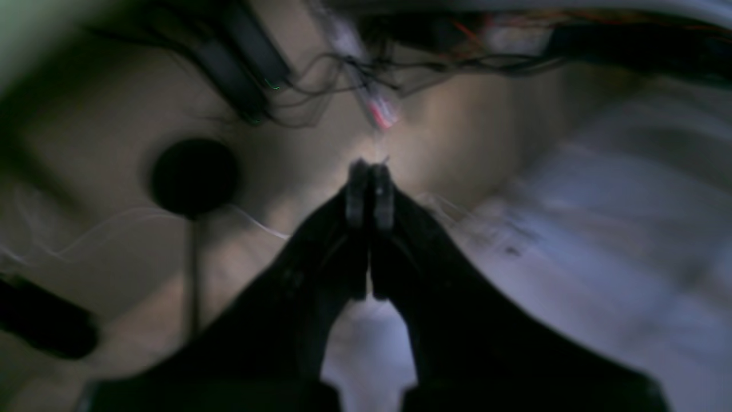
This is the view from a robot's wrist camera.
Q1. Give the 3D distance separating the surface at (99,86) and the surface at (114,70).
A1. 25 millimetres.

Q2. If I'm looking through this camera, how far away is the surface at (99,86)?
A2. 356 millimetres.

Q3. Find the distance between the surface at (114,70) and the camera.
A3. 356 millimetres.

